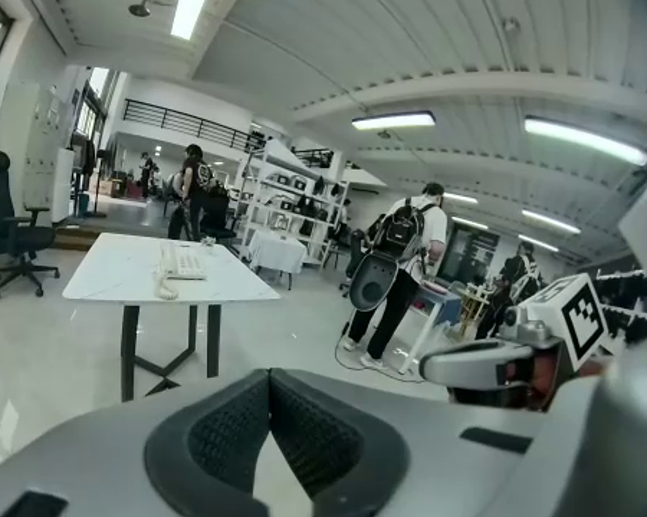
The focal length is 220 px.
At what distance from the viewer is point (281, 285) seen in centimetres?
307.7

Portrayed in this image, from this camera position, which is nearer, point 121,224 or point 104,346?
point 104,346

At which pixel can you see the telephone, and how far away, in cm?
(183, 264), 68.2 cm

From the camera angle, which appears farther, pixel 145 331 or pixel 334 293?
pixel 334 293

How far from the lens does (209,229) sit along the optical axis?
308.0cm

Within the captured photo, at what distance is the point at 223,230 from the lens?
3282 millimetres

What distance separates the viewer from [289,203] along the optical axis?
12.749ft

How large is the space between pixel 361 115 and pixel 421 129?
991 mm

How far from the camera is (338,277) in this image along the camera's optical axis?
4649mm

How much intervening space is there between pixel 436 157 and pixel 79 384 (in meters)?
5.440

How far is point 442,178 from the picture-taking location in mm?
5139

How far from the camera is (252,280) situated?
0.861m

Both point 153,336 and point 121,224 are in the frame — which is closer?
point 153,336

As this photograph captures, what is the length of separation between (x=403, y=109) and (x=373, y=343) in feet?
10.074

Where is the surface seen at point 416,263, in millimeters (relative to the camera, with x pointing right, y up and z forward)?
(782, -37, 1832)

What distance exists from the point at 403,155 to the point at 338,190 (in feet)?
5.182

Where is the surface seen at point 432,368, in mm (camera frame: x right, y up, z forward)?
(100, -95, 179)

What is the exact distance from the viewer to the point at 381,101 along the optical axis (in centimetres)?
250.7
